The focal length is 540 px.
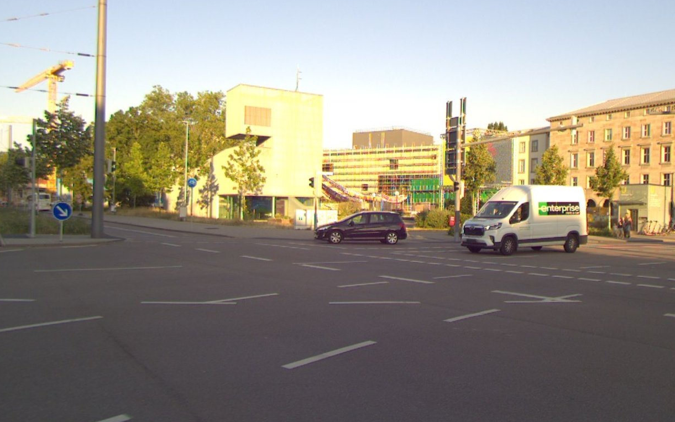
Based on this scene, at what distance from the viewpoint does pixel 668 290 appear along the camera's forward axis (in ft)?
35.9

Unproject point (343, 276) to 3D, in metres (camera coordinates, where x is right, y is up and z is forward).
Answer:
(0.14, -1.42, 12.21)

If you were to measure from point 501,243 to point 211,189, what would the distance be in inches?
1890

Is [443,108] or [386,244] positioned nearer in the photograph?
[386,244]

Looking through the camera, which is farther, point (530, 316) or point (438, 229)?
point (438, 229)

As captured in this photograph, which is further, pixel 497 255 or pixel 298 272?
pixel 497 255

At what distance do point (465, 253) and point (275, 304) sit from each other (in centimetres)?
1317

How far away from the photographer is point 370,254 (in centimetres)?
1878

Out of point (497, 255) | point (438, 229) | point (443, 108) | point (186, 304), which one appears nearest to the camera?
point (186, 304)

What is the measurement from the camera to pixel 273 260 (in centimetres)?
1534

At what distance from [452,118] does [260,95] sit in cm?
3022

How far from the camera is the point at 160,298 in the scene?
8.70 meters

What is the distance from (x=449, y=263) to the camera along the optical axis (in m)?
15.9

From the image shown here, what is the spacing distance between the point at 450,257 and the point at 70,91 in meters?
16.7

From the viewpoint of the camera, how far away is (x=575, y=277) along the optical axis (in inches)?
505

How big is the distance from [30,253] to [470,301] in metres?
12.2

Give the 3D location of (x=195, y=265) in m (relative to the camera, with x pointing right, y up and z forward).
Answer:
(-3.53, -1.30, 13.79)

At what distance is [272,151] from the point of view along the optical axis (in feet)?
190

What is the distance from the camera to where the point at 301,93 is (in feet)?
194

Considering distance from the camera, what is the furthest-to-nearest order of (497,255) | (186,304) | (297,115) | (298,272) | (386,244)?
(297,115) > (386,244) > (497,255) > (298,272) > (186,304)

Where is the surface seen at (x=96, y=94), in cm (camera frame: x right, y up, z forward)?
(-1010, 471, 2332)

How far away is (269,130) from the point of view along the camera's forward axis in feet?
189

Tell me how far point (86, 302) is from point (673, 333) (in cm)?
824
